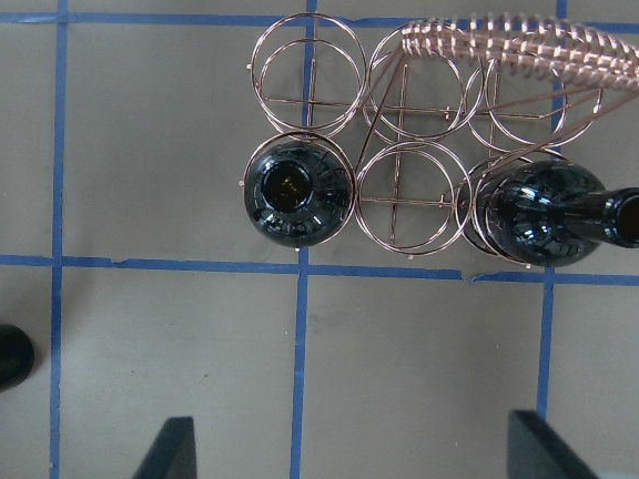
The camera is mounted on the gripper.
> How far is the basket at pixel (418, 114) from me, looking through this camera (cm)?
49.1 cm.
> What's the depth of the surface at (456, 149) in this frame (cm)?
49.1 cm.
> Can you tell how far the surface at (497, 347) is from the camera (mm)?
503 mm.
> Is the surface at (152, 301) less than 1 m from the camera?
Yes.
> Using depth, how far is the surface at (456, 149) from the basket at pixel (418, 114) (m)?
0.049 m.
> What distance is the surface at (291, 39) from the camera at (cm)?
49.0 cm.
